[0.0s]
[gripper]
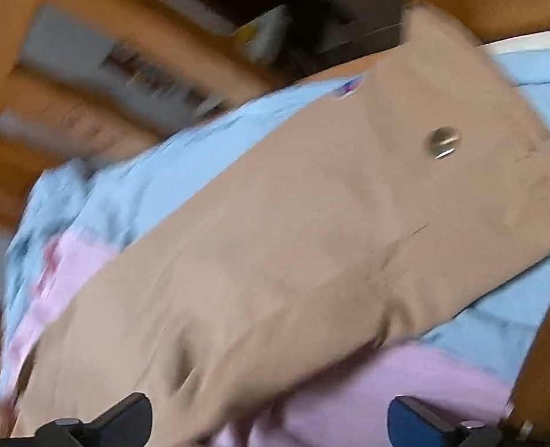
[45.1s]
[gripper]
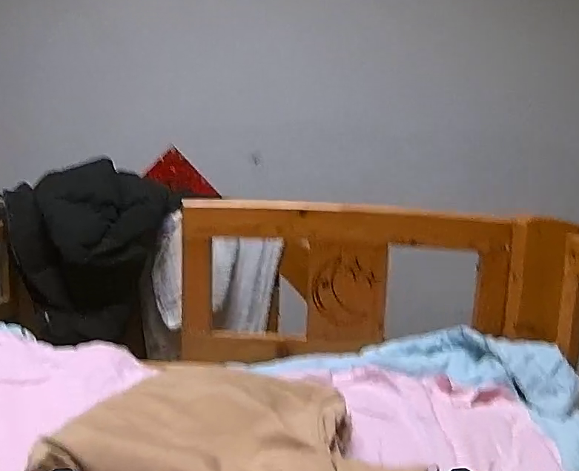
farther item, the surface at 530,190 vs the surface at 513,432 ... The surface at 530,190.
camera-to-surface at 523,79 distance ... 219.6 centimetres.
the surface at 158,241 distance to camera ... 113.4 centimetres.
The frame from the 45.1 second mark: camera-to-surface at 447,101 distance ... 221.0 centimetres.
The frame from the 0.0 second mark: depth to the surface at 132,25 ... 25.9 centimetres.
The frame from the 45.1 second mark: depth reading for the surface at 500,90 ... 220.0 centimetres.
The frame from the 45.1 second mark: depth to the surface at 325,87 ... 222.1 centimetres.
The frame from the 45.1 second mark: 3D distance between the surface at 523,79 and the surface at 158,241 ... 179.9 centimetres.
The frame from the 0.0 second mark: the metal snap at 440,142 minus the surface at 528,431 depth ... 8.3 centimetres.
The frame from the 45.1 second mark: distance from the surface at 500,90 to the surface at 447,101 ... 24.8 centimetres.
